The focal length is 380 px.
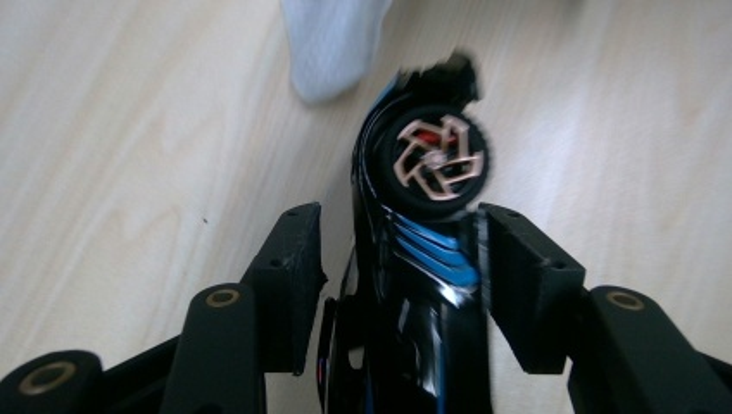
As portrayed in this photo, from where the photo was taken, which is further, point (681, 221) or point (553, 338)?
point (681, 221)

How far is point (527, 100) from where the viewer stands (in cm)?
14.0

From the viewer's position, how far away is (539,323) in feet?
0.23

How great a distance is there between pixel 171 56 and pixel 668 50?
0.19m

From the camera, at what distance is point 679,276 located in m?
0.13

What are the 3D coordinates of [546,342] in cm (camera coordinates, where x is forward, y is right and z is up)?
(6.9, 3.3, -2.5)

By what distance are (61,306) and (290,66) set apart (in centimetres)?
12.3

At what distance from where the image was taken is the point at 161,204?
0.14 meters

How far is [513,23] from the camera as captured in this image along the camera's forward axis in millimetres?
145

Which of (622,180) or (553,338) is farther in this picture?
(622,180)

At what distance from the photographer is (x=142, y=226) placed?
13.9 cm

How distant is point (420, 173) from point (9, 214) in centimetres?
16.1

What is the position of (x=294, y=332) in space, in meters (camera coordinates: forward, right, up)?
(0.073, -0.014, -0.024)

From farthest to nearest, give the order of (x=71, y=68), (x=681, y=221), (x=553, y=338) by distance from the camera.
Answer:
(x=71, y=68) → (x=681, y=221) → (x=553, y=338)

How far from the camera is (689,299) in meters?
0.13

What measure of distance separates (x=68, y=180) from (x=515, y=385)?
18.0 centimetres

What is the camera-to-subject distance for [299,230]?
85mm

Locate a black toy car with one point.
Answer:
(415, 259)
